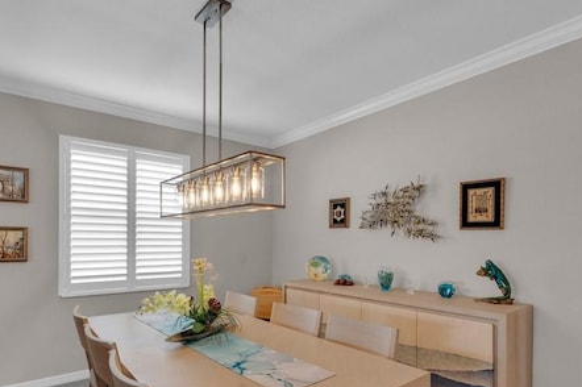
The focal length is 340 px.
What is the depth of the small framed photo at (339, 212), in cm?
377.1
